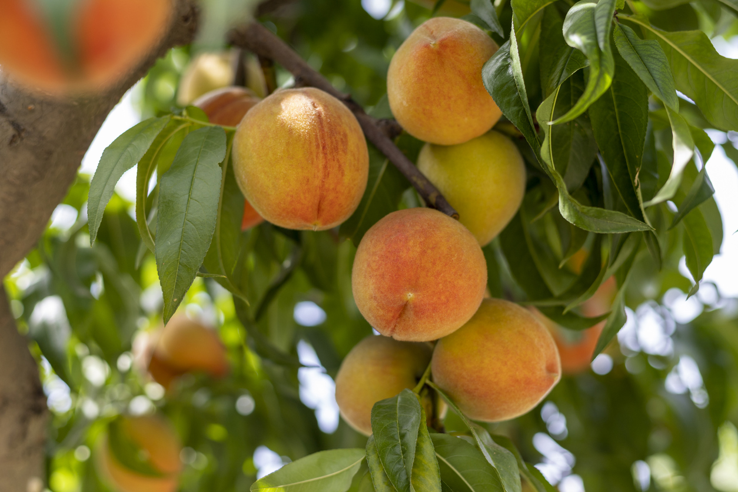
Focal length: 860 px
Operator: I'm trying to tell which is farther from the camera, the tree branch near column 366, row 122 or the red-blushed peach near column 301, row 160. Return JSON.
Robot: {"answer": "tree branch"}
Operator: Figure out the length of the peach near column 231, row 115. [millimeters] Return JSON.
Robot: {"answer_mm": 87}
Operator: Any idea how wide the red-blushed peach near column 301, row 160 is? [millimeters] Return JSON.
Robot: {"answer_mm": 71}
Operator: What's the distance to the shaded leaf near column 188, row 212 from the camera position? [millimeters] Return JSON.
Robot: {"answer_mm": 395}
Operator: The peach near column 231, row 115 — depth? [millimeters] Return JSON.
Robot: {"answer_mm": 516}
